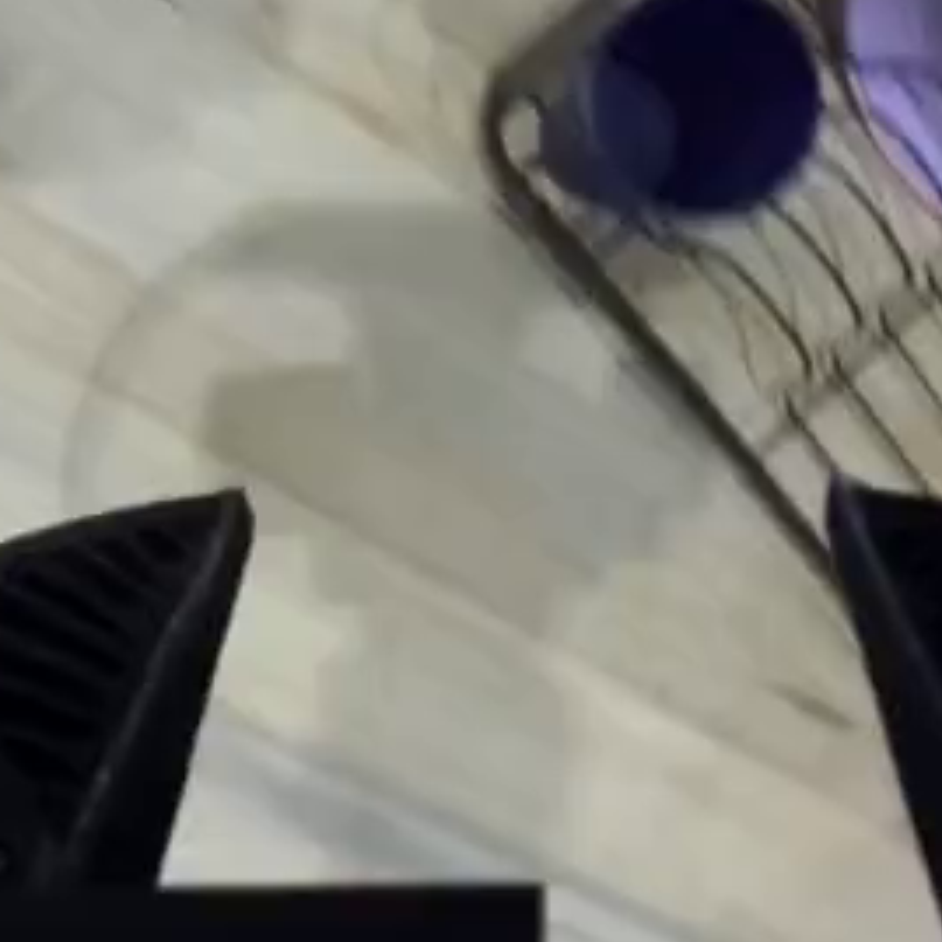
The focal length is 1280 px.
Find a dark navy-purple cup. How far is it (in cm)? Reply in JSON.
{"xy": [684, 113], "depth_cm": 47.9}
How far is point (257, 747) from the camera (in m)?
0.50
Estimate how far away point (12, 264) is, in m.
0.46
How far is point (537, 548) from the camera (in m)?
0.52
